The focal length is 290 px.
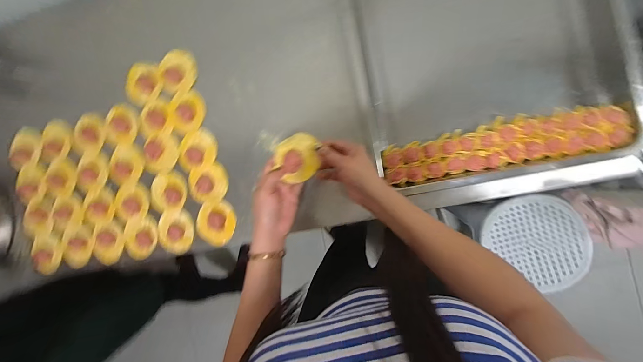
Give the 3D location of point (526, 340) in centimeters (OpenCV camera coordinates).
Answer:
(20.7, 16.1, 28.9)

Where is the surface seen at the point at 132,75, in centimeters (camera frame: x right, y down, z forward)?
(-40.0, -22.3, 60.6)

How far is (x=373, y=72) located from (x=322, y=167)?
8.46 inches

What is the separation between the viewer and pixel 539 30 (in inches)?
19.38

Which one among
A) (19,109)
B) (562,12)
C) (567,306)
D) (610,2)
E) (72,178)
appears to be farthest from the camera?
(567,306)

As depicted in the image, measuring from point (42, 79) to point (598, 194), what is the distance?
6.062 feet

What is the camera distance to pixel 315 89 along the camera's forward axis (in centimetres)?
55.6

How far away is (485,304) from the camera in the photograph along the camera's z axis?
31.9 centimetres

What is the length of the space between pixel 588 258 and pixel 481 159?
56.7 cm

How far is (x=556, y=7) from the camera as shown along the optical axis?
466 millimetres

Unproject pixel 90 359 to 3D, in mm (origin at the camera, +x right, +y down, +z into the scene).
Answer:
(-637, 492, 787)

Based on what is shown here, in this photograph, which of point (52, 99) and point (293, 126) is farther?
point (52, 99)

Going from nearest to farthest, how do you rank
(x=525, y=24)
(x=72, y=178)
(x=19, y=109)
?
(x=525, y=24) → (x=72, y=178) → (x=19, y=109)

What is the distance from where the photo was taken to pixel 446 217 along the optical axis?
1091mm

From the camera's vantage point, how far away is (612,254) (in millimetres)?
1156

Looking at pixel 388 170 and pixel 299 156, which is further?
pixel 388 170

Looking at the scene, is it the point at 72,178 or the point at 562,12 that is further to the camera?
the point at 72,178

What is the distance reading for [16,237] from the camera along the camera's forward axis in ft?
2.252

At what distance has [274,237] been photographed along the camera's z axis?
0.419 meters

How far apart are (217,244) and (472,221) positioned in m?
0.710

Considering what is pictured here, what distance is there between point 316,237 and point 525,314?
3.381 feet

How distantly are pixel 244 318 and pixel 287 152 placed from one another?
24.2 cm

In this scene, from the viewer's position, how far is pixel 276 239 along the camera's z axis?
42.2cm
